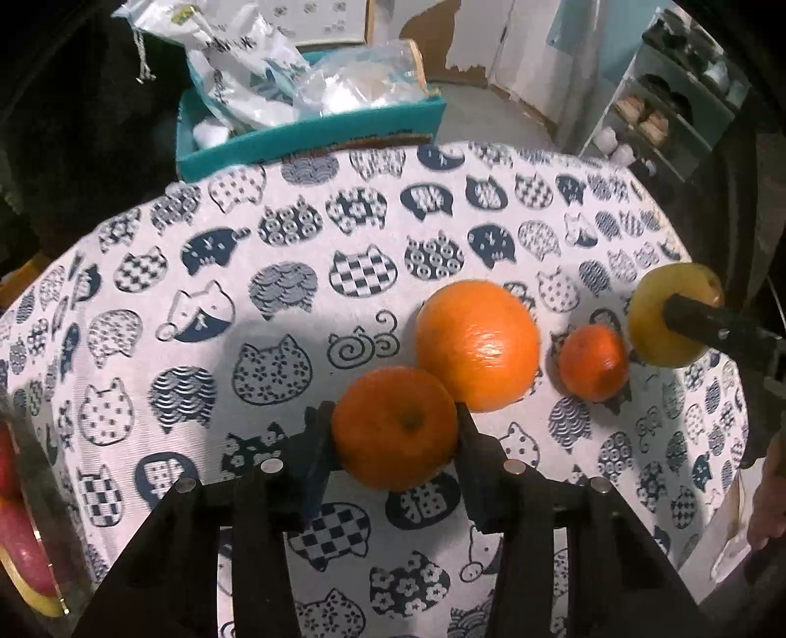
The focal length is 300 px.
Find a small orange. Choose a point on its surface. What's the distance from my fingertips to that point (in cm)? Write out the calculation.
Where the fingertips would meet: pixel (390, 409), depth ≈ 13.1 cm
Small orange: pixel (396, 428), depth ≈ 8.8 cm
Forward = object depth − fingertip depth = 8.8 − 13.1 = -4.3 cm
Right of the fingertips ≈ 0.2 cm
Down from the fingertips ≈ -0.5 cm
Total distance = √(forward² + right² + down²) = √((-4.3)² + 0.2² + (-0.5)²) = 4.3 cm
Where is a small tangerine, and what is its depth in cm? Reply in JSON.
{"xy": [593, 361], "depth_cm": 14.5}
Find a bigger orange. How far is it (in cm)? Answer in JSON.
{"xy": [478, 344], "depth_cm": 11.6}
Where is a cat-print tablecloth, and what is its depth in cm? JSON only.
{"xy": [295, 275], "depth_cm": 17.1}
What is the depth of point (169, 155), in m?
0.363
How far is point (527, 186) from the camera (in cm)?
22.4
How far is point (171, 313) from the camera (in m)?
0.142
